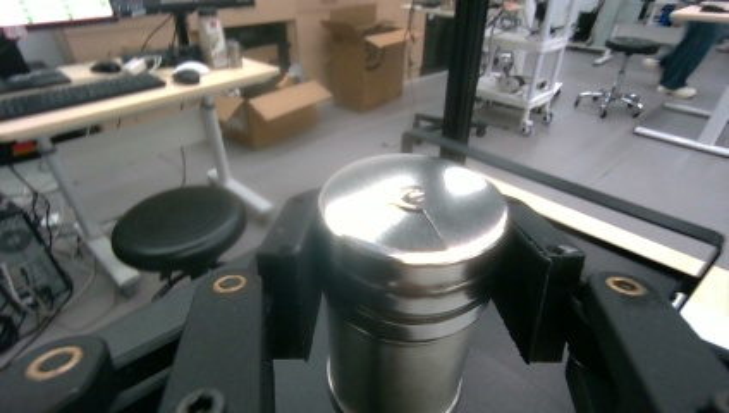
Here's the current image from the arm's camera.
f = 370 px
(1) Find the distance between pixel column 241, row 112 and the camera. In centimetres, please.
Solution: 205.3 cm
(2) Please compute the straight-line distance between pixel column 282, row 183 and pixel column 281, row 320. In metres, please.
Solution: 1.856 m
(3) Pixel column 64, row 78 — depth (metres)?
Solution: 1.145 m
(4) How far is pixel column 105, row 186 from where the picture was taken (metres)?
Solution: 1.861 m
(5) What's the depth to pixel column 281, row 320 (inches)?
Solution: 2.9 in
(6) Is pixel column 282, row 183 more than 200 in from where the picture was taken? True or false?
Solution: false
